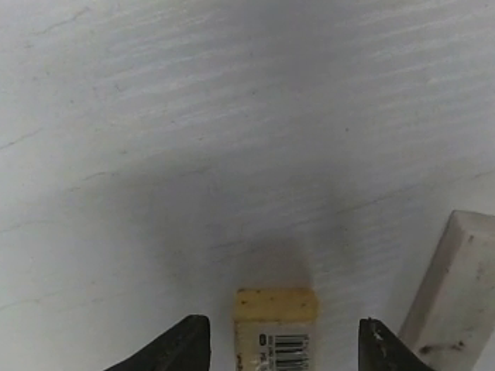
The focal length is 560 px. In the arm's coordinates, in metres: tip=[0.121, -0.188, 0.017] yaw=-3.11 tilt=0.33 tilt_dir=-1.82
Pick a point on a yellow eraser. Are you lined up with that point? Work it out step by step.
Yellow eraser: at (275, 339)
Where the gripper would land: (281, 329)
Offset right in the picture ≈ -0.001 m
Offset up in the picture ≈ -0.001 m
Picture right, in the arm's axes = (cos(yaw), sin(yaw)) = (cos(-3.11), sin(-3.11)) = (-1.000, -0.032)
Picture up, in the arm's axes = (-sin(yaw), cos(yaw)) = (0.032, -1.000)
Move = offset right × picture right + offset up × picture up = -0.001 × (-1.000, -0.032) + (-0.001) × (0.032, -1.000) = (0.001, 0.001) m
New position = tip + move = (0.121, -0.188) + (0.001, 0.001) = (0.122, -0.187) m
Length of the move = √(0.001² + 0.001²) = 0.001 m
Lined up (within 0.02 m)? 0.001 < 0.02, so yes
